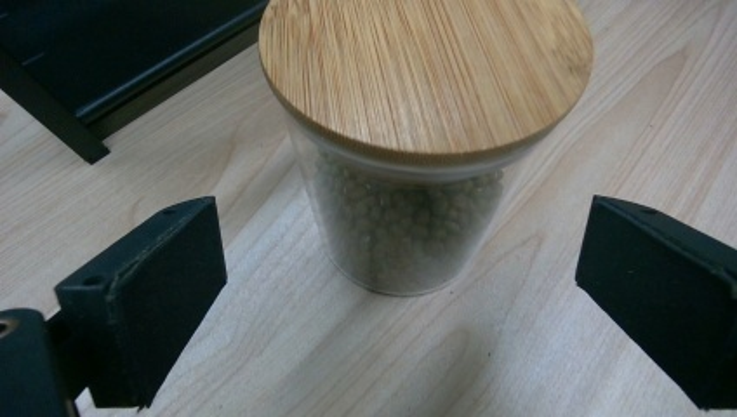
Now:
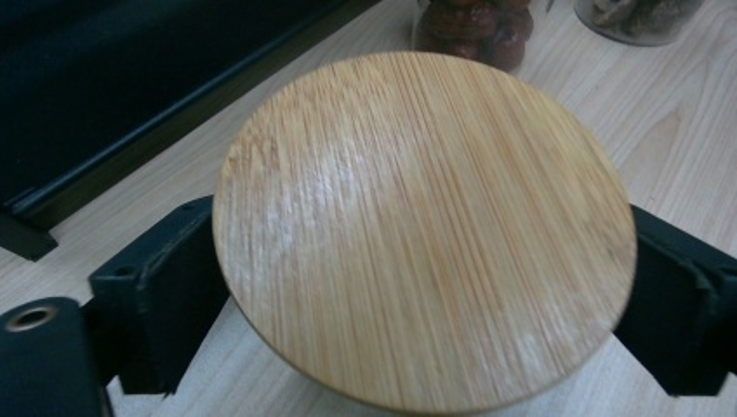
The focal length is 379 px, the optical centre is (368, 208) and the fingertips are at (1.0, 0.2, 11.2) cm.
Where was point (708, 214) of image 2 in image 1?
[704, 140]
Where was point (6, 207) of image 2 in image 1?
[71, 111]
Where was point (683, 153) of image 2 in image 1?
[686, 87]
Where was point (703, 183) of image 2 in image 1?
[702, 113]
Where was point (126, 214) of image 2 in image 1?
[167, 130]
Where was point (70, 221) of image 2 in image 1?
[120, 133]
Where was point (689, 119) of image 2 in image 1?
[695, 57]
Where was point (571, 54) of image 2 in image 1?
out of view
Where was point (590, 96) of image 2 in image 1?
[598, 36]
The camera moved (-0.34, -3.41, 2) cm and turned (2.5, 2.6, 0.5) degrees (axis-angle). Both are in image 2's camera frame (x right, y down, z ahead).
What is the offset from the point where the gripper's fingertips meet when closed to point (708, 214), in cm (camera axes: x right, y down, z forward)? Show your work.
Same point in image 1: (704, 140)
Lens distortion: small
With the camera's turn undone = (704, 140) rotated by (-2.5, -2.6, -0.5) degrees = (672, 156)
Parallax in y = 156 − 214 = -58 px
Pixels from centre = 156 − 208 = -52 px
Depth = (focal length × move down − pixels from centre × move ahead) ÷ parallax = (379 × (-3.41) − (-52) × 2) ÷ (-58) = (-1292.39 − (-104)) ÷ (-58) = -1188.39 ÷ (-58) = 20.5 cm
Right of the camera ≈ 18.6 cm
Down from the camera ≈ 0.3 cm
From the fingertips = (right, down, depth) − fingertips = (18.6, 0.3, 20.5) − (1.0, 0.2, 11.2) = (17.6, 0.1, 9.3) cm
Between the fingers? no
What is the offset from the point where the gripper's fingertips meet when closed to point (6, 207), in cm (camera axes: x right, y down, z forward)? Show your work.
Same point in image 1: (71, 111)
Lens distortion: small
With the camera's turn undone = (71, 111) rotated by (-2.5, -2.6, -0.5) degrees = (45, 128)
Parallax in y = 128 − 207 = -79 px
Pixels from centre = 128 − 208 = -80 px
Depth = (focal length × move down − pixels from centre × move ahead) ÷ parallax = (379 × (-3.41) − (-80) × 2) ÷ (-79) = (-1292.39 − (-160)) ÷ (-79) = -1132.39 ÷ (-79) = 14.3 cm
Right of the camera ≈ -13.8 cm
Down from the camera ≈ -0.1 cm
From the fingertips = (right, down, depth) − fingertips = (-13.8, -0.1, 14.3) − (1.0, 0.2, 11.2) = (-14.8, -0.3, 3.1) cm
Between the fingers? no
